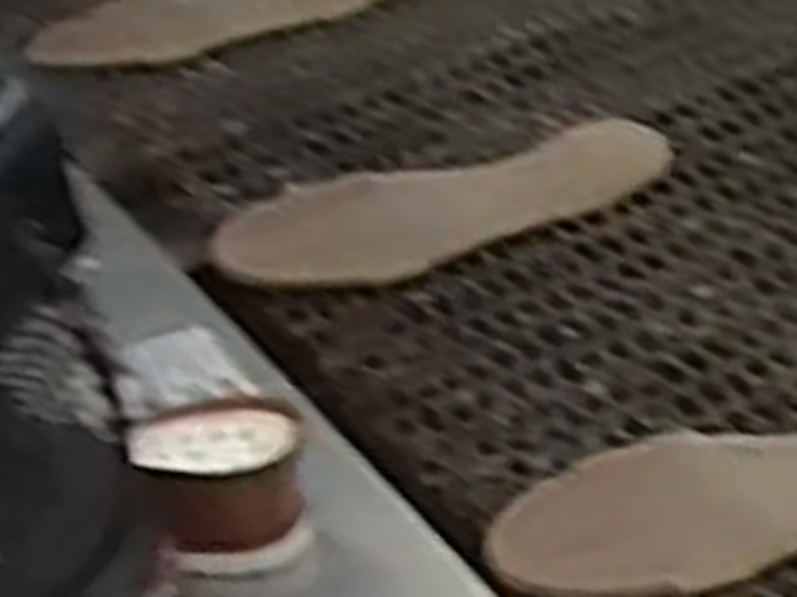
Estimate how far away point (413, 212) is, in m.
1.026
